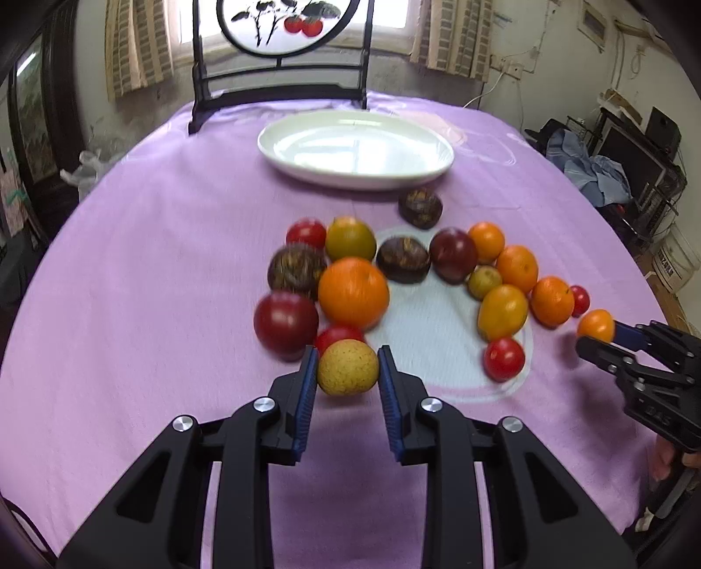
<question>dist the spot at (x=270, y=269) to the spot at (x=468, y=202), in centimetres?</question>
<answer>Around 24.5 cm</answer>
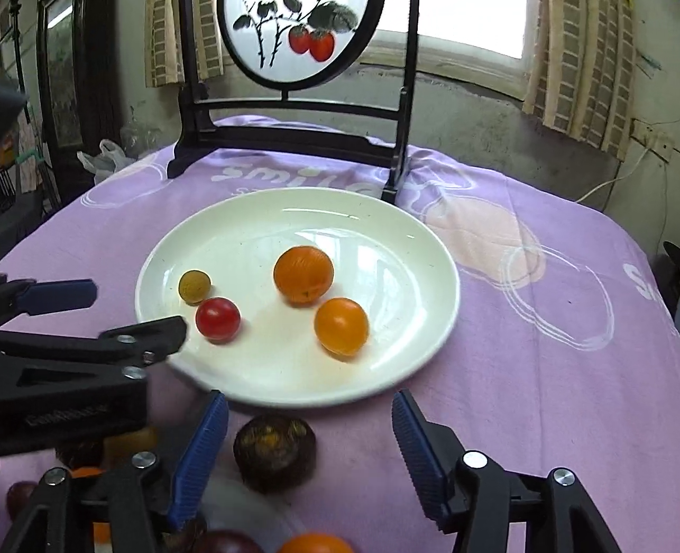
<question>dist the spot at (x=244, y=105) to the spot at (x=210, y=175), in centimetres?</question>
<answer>Around 12.1 cm</answer>
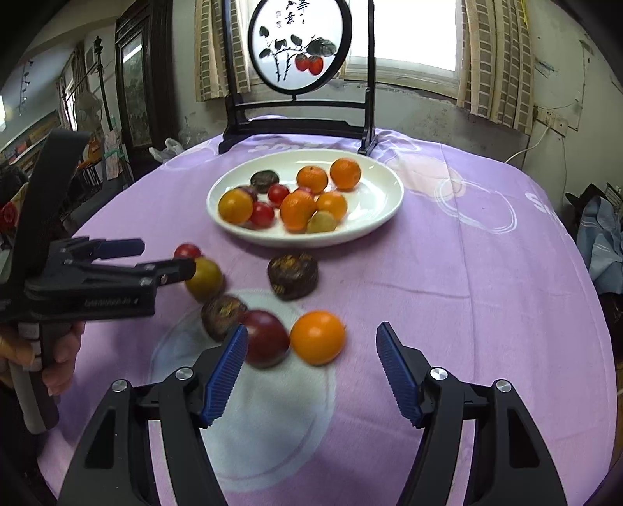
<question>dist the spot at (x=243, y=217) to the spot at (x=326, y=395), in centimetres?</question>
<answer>Around 18.3 cm</answer>
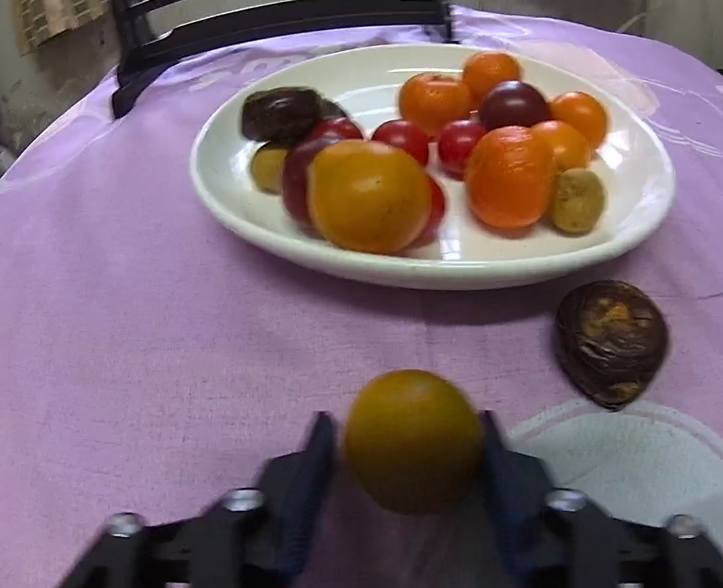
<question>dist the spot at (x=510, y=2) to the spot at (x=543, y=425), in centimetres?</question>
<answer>Around 109.4 cm</answer>
